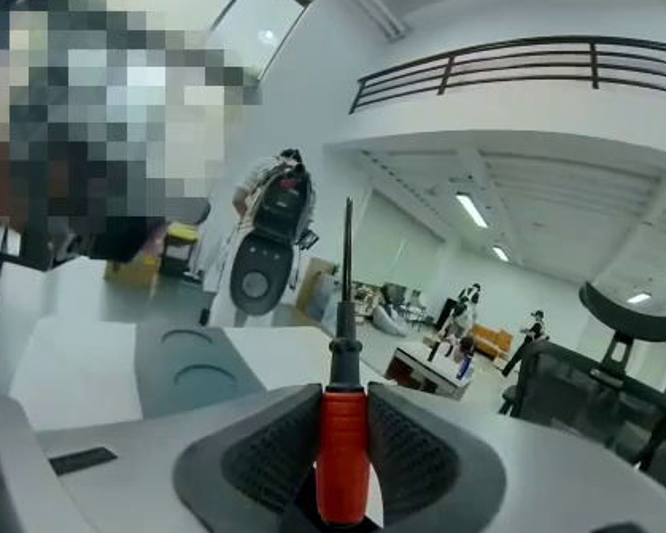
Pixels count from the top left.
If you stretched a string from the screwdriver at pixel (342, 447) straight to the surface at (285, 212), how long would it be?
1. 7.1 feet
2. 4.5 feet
2. 4.5 feet
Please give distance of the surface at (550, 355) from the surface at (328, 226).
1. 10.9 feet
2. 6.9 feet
1. 10.9 feet
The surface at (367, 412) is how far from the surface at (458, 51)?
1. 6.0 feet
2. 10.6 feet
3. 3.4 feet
2. 10.6 feet
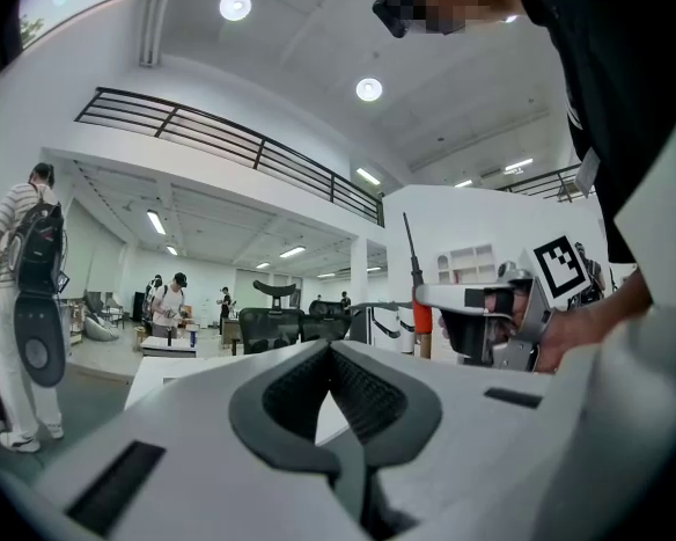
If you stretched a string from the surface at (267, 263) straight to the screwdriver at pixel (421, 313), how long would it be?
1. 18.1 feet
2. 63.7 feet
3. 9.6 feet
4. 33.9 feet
1. 18.1 feet
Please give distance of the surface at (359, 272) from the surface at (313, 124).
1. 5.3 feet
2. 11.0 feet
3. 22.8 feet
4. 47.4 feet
2. 11.0 feet
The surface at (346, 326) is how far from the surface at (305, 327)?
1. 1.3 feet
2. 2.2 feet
1. 1.3 feet
